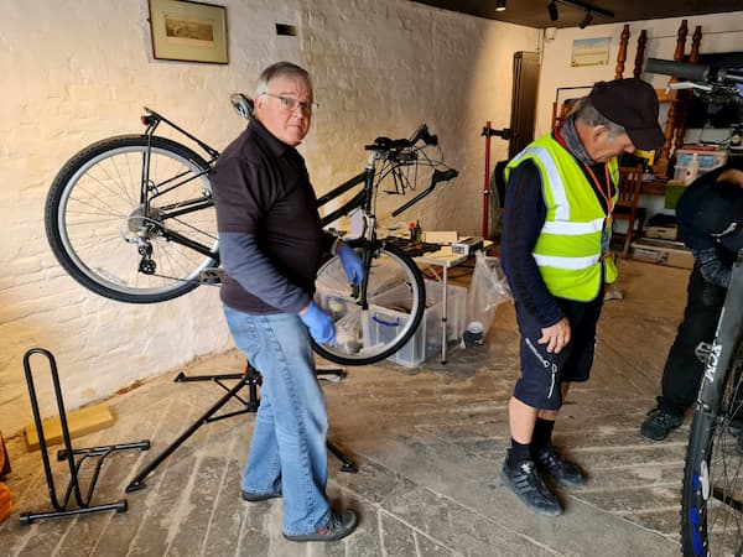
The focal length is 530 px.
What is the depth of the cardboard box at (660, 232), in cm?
546.1
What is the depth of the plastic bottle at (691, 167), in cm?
508.6
